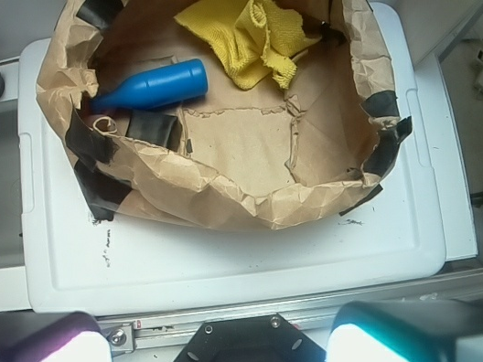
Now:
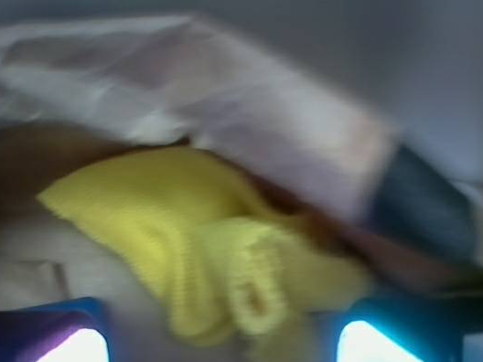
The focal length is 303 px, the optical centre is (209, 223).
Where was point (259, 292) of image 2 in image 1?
[259, 17]
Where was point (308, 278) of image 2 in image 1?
[280, 23]
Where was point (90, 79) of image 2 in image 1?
out of view
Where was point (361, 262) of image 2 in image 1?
[299, 11]
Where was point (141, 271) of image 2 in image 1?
[214, 51]
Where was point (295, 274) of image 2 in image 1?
[275, 22]
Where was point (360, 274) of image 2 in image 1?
[299, 16]
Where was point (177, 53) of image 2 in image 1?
out of view
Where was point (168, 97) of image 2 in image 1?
out of view
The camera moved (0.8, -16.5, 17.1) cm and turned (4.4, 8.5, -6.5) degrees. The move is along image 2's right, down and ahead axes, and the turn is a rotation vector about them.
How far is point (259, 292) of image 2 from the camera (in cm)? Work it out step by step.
Same point in image 1: (259, 17)
Lens distortion: too large to triangulate
Depth ≈ 8.3 cm
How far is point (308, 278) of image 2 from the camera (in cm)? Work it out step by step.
Same point in image 1: (280, 23)
Lens distortion: too large to triangulate
Depth ≈ 9.9 cm
